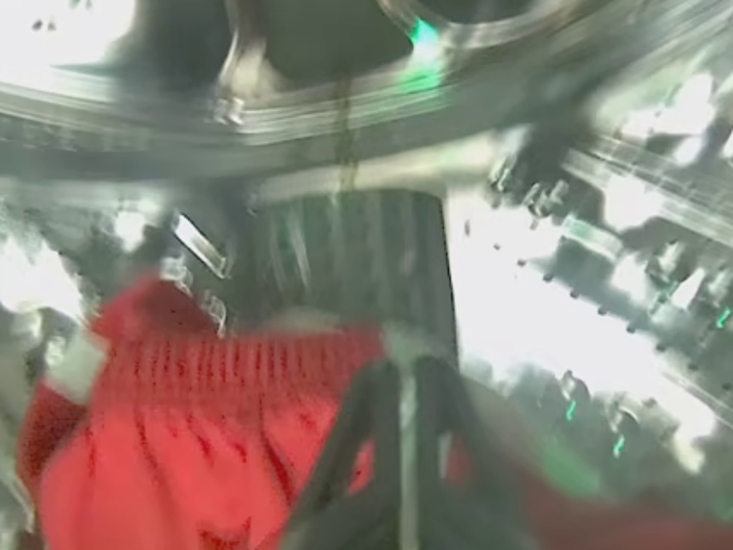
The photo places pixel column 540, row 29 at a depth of 0.302 metres.
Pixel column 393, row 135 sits 0.321 metres from the camera.
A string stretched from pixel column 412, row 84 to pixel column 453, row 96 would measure 0.017 metres.
